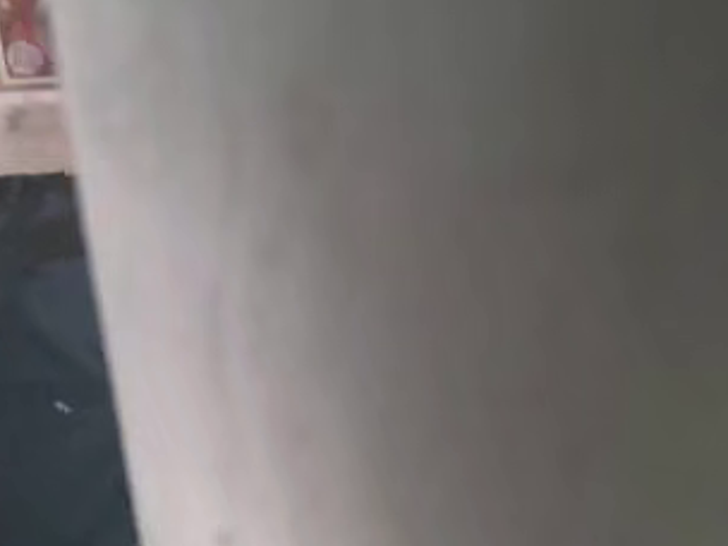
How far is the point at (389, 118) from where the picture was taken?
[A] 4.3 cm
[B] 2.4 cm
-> [A]
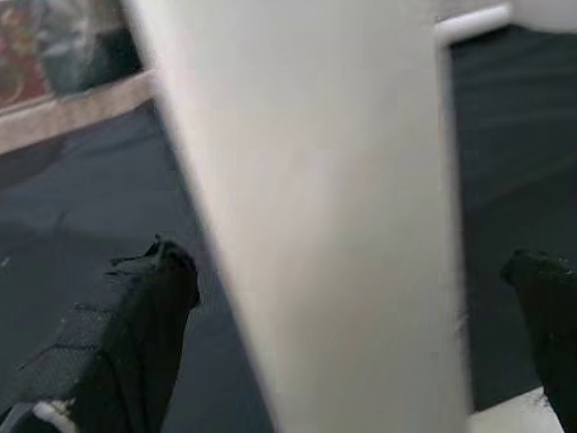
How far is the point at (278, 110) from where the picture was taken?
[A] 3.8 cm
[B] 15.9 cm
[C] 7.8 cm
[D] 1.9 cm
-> [C]
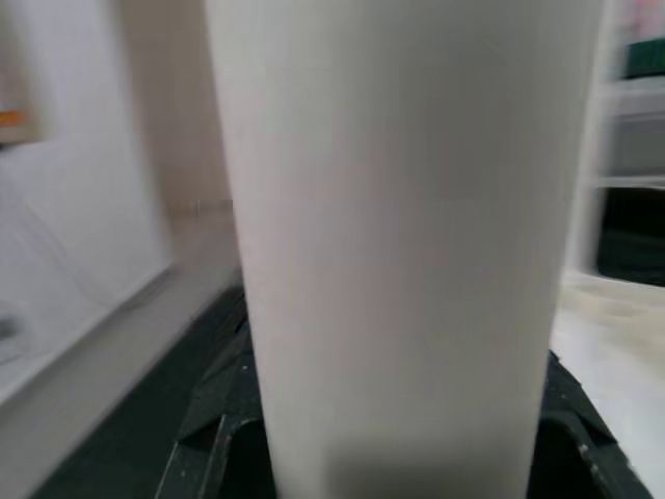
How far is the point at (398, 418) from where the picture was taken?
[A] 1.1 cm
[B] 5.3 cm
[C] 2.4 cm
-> [B]
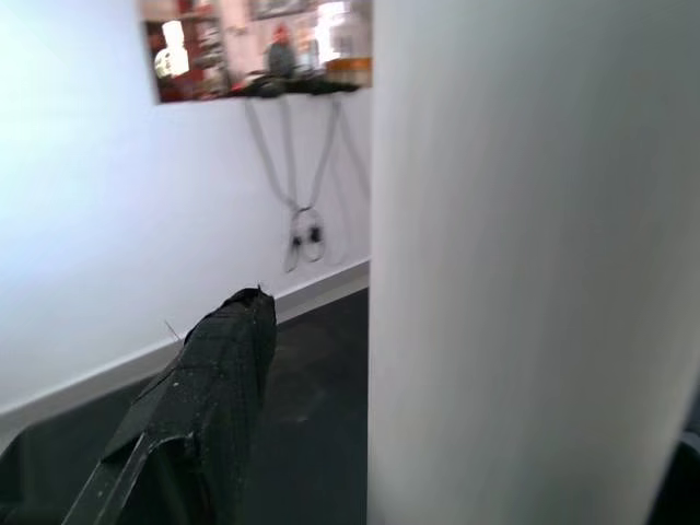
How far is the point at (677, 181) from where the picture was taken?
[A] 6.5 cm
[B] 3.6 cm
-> [B]
